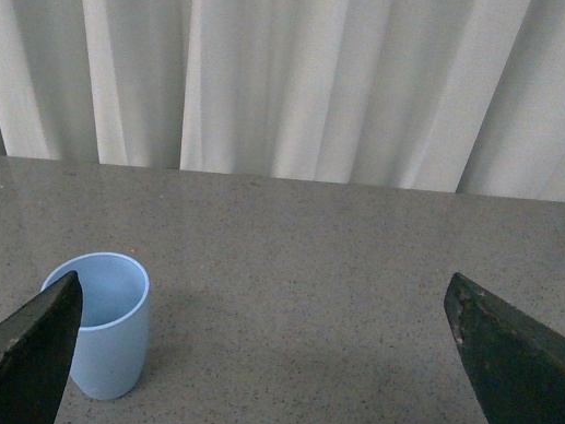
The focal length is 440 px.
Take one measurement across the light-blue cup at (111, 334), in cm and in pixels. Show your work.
Physical size ≈ 11.5 cm
Edge pixels: (85, 255), (130, 389)
Size in the image = √((130 − 85)² + (389 − 255)²) = 141 px
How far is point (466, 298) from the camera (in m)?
0.09
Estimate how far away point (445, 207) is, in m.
0.62
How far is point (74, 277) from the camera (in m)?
0.10
